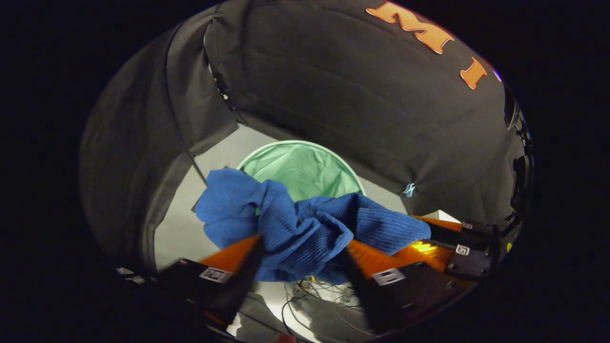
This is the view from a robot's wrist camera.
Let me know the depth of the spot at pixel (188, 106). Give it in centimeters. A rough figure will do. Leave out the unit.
26
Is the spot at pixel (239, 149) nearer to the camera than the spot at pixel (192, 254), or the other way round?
spot at pixel (192, 254)
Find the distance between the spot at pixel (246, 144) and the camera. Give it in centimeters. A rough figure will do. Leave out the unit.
42
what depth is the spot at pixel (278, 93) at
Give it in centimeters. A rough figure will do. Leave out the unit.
33
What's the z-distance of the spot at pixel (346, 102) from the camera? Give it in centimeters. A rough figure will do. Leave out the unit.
31
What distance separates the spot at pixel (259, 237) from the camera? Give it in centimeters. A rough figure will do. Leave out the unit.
12
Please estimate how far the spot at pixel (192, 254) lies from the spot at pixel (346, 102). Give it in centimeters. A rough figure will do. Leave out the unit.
54
